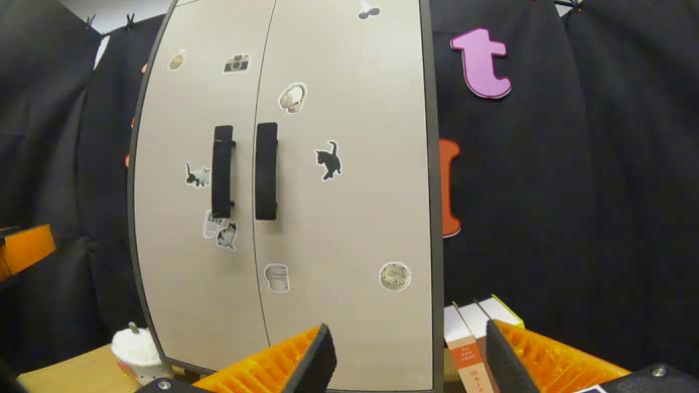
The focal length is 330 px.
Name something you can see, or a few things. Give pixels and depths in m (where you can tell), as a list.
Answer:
- pale shoe cabinet [301, 167]: 0.447 m
- small white lidded cup [137, 352]

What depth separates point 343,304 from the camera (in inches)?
17.24

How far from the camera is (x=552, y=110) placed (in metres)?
0.84

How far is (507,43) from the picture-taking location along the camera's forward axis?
0.89 m

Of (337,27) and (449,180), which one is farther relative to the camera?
(449,180)

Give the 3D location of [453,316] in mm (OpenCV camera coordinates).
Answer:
(199, 279, 582)

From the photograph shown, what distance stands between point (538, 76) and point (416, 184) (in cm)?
80.2

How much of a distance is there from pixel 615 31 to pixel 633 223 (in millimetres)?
704

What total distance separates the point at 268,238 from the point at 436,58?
32.40 inches

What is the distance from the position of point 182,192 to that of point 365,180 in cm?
30.9

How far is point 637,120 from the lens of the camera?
24.25 inches

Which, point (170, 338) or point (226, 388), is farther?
point (170, 338)

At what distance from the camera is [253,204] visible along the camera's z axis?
0.46 metres

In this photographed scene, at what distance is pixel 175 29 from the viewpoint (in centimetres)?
50.6

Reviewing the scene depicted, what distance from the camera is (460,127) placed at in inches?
35.30

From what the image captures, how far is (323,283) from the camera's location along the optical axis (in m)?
0.44

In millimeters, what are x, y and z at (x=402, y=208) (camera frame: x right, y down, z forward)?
(70, 18, 426)
